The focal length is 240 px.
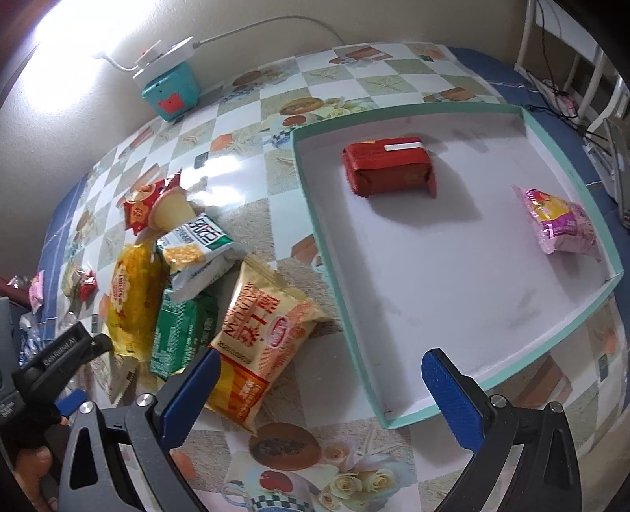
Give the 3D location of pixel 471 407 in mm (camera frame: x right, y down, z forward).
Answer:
(51, 43, 61)

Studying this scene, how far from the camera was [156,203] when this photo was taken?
6.75 inches

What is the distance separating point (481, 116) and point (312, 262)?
254 millimetres

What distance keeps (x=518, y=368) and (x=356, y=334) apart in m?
0.111

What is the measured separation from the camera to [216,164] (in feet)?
0.748

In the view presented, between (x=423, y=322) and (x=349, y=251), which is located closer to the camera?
(x=423, y=322)

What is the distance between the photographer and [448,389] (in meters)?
0.078

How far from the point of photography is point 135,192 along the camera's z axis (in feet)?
0.573

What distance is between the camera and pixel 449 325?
0.472 ft

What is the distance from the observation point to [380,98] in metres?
0.223

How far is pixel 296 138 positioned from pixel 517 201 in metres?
0.209

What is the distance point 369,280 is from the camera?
0.162 metres

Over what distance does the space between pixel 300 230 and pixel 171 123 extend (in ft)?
1.153

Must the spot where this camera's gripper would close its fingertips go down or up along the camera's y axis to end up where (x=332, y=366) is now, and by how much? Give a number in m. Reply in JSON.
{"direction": "down", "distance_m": 0.022}

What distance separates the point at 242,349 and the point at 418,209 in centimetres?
15.8

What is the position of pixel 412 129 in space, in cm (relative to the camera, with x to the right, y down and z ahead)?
(9.3, -14.8, 19.6)

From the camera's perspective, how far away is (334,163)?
19.6 cm

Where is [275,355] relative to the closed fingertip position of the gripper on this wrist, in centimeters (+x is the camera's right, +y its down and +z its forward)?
(-2.5, 0.7, 0.0)

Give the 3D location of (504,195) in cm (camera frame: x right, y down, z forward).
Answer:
(16.7, -7.5, 16.3)

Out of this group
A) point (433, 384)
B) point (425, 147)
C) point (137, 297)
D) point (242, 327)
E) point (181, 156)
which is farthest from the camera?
point (181, 156)

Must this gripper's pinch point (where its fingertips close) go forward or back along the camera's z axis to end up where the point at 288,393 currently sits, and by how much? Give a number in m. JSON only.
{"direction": "forward", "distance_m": 0.021}

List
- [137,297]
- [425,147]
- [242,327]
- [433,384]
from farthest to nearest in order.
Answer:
[425,147] → [137,297] → [242,327] → [433,384]

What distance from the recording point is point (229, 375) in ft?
0.404

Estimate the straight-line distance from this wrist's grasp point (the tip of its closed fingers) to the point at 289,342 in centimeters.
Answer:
1.8

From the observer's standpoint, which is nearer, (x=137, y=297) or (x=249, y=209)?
(x=137, y=297)

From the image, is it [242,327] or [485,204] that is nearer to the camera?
[242,327]

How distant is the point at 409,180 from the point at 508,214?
0.098 m
